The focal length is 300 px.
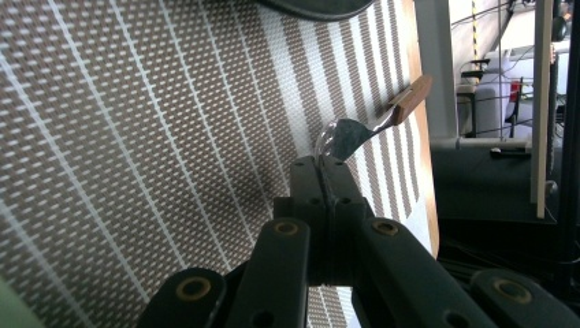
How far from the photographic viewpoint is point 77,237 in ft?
0.216

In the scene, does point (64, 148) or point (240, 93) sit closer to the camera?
point (64, 148)

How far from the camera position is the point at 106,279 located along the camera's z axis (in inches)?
2.80

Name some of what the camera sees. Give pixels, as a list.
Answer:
- wooden handle [412, 100]
- metal spoon bowl [345, 134]

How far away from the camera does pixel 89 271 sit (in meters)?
0.068

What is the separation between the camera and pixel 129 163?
7.3 cm

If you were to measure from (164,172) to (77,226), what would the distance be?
23 mm

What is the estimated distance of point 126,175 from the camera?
0.239 feet

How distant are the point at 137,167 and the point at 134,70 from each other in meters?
0.024

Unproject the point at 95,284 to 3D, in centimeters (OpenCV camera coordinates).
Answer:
(-4.6, 2.9, 6.9)

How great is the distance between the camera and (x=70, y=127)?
0.064 metres

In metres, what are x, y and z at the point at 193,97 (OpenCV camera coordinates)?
(-0.028, -0.019, 0.085)

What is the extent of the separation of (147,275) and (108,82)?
5.0 centimetres

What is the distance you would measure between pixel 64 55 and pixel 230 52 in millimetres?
45

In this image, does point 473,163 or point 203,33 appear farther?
point 473,163

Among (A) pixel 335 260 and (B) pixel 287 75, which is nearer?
(A) pixel 335 260

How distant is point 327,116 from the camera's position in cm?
13.5

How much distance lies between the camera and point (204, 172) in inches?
3.54
